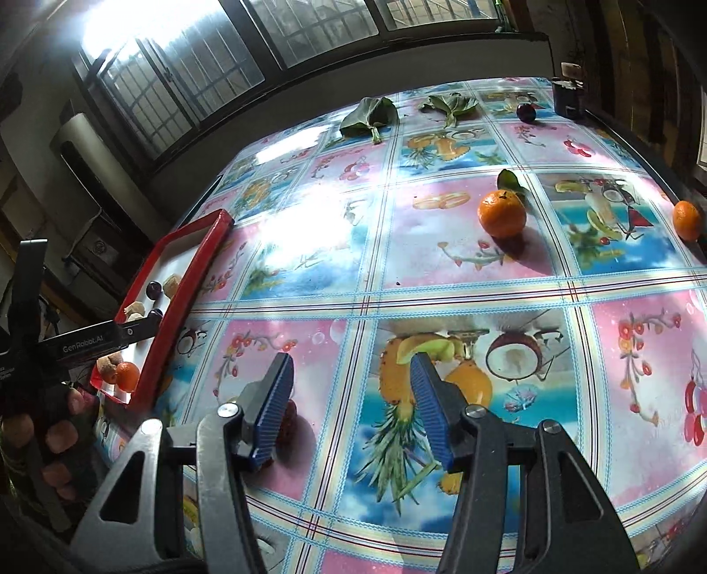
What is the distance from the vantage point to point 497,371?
12.9 centimetres

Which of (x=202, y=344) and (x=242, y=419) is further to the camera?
(x=202, y=344)

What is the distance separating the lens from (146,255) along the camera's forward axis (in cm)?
151.5

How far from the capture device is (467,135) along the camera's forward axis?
29.4 centimetres

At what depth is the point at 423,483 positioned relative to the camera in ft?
0.354

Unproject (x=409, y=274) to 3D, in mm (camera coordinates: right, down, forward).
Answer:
(43, -12, 194)

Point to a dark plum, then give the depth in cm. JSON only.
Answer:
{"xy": [526, 111], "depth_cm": 26.0}

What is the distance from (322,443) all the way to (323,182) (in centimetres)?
30.4

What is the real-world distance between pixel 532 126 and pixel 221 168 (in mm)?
1682

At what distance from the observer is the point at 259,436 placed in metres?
0.070

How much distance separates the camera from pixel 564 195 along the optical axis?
0.177 metres

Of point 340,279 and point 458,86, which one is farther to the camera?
point 458,86

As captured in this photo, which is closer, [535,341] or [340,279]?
[535,341]

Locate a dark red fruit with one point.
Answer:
(287, 417)

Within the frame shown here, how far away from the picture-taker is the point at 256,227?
0.333 metres

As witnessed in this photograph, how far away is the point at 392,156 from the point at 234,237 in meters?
0.237

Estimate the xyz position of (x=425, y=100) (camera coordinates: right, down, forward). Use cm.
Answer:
(13.8, -35.3, 39.7)

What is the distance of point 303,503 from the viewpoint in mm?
118

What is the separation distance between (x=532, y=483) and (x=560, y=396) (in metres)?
0.079

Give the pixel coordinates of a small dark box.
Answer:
[568, 95]
